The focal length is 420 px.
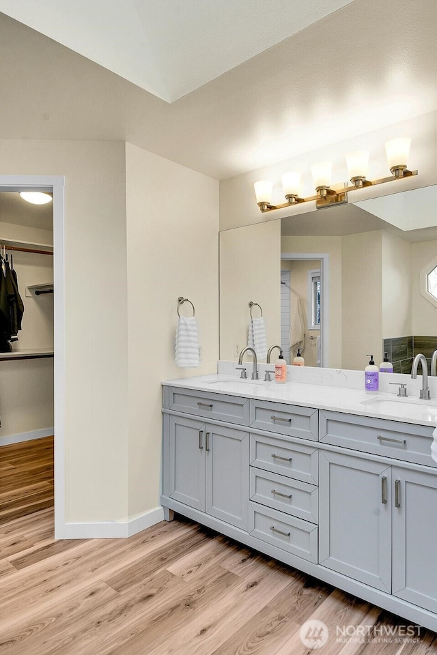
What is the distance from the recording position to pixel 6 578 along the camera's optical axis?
2125 mm

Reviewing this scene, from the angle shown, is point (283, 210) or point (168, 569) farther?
point (283, 210)

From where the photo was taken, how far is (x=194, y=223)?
2.98m

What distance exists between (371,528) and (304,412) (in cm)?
56

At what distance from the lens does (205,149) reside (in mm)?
2615

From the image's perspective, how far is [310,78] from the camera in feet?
6.15

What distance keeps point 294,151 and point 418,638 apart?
8.41ft

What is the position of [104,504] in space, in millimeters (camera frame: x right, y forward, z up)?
(-691, 2531, -1071)

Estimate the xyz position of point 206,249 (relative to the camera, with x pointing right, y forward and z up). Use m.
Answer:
(-0.09, 3.07, 0.57)

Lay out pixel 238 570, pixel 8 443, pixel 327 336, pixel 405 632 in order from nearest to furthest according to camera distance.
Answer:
pixel 405 632
pixel 238 570
pixel 327 336
pixel 8 443

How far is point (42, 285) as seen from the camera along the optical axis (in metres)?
4.58

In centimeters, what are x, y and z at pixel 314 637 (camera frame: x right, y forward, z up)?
(39, 170, -126)

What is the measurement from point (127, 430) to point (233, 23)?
212 cm

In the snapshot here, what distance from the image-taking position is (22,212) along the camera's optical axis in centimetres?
411

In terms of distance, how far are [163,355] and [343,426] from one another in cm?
129

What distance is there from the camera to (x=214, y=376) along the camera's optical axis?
3.04 meters

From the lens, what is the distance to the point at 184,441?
2.61m

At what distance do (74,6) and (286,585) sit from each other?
273cm

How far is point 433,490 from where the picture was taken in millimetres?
1627

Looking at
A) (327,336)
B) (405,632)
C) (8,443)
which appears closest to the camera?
(405,632)

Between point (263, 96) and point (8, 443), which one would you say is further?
point (8, 443)

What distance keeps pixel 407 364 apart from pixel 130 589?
71.2 inches
